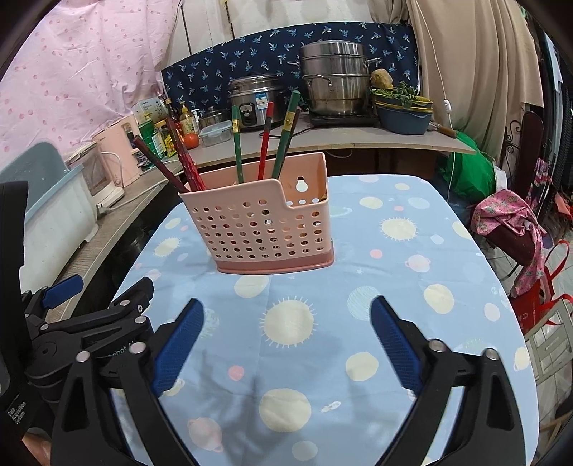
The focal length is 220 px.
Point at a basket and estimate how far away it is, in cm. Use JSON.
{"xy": [269, 225], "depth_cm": 27.0}
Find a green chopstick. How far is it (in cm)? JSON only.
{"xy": [287, 127], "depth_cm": 18.8}
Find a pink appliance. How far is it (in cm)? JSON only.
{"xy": [114, 144], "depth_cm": 53.9}
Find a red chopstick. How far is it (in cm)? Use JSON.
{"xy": [271, 104], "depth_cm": 24.1}
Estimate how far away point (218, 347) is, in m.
0.245
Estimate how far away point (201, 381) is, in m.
0.210
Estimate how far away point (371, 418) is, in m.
0.154
